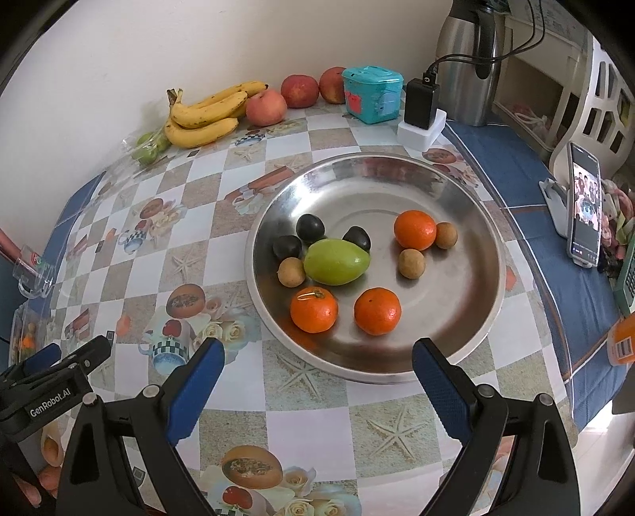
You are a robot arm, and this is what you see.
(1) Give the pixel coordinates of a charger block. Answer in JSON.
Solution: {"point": [422, 115]}
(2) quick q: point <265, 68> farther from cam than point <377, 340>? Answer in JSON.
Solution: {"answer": true}
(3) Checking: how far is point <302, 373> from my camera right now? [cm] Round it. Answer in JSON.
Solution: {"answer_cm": 19}
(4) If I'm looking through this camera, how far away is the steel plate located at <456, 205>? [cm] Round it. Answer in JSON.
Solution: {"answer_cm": 22}
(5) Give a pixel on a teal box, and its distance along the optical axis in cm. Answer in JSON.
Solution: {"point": [372, 95], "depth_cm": 29}
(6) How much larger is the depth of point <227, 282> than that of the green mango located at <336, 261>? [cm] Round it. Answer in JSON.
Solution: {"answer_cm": 4}
